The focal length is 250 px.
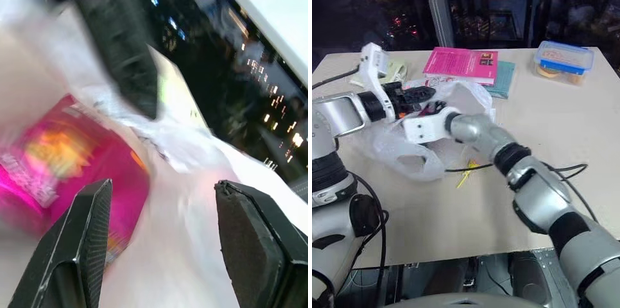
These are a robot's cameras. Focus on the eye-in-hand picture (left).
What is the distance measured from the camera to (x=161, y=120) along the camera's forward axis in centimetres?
14.1

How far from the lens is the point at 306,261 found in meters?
0.06

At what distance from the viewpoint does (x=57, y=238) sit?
0.07m

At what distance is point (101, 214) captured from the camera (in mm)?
85

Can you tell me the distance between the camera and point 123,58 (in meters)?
0.12

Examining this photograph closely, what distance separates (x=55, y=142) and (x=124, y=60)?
18.3 cm

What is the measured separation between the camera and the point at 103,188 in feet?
0.29

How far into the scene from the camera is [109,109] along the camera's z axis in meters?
0.14

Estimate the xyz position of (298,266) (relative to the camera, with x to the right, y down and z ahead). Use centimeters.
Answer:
(3.5, 2.7, 6.2)

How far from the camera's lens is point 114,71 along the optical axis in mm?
123

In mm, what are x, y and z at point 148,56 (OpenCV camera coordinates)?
(-3, -48, 123)

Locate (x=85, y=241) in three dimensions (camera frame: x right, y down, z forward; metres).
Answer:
(-0.018, 0.024, 0.067)

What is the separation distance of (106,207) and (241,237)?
0.05m

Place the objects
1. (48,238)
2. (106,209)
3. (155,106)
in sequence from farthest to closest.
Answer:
1. (155,106)
2. (106,209)
3. (48,238)

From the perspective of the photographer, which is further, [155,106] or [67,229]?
[155,106]

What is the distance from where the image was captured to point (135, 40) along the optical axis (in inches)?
4.64

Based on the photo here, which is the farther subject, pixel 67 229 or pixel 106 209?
pixel 106 209

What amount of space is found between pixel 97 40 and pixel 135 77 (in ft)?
0.08

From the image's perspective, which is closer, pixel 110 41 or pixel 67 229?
pixel 67 229

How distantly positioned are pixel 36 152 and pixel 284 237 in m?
0.27

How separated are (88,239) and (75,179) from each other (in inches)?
8.49

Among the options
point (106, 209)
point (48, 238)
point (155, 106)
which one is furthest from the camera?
point (155, 106)
